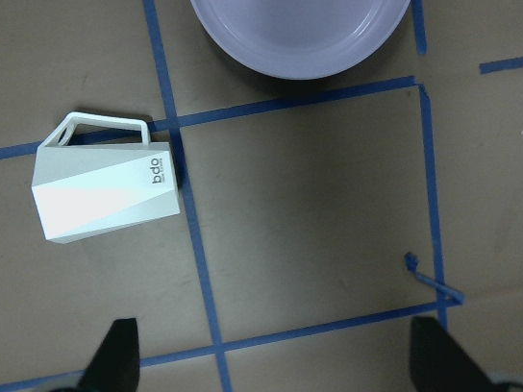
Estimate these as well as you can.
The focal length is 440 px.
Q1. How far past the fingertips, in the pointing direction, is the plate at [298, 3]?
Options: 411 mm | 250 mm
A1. 250 mm

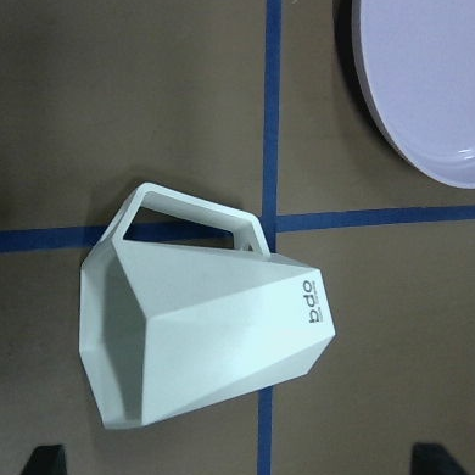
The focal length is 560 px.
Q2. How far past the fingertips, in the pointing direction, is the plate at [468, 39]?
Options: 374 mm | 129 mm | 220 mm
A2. 220 mm

